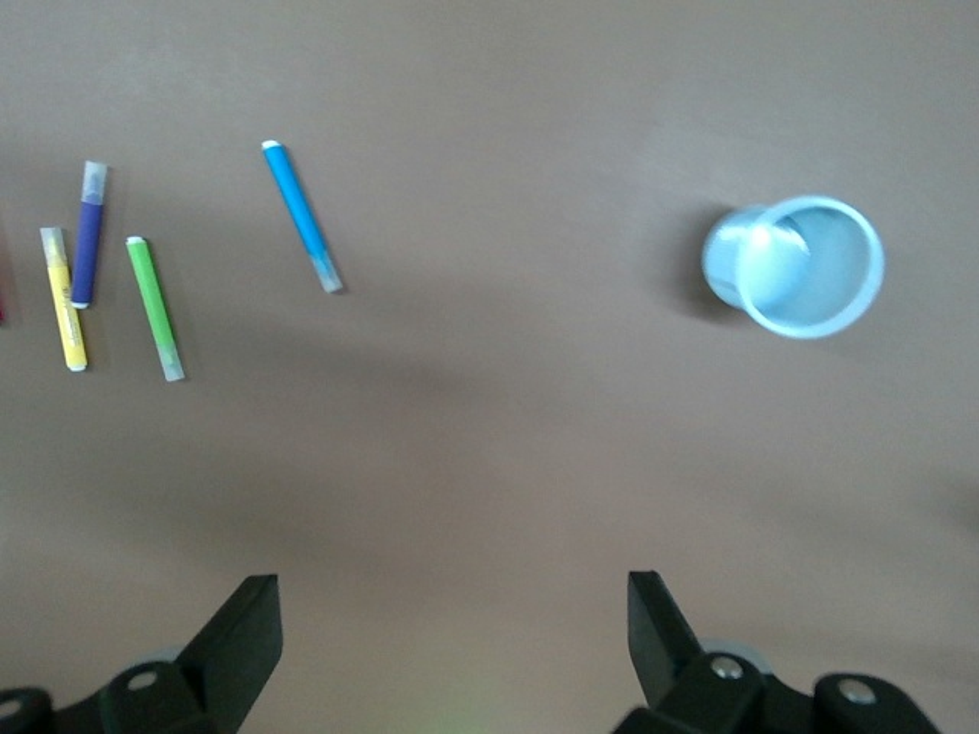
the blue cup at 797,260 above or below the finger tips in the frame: above
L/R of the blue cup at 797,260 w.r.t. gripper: right
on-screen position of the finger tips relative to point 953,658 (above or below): above
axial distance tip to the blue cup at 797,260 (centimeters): 31
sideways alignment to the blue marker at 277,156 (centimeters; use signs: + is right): -16
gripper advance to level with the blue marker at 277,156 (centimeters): 35
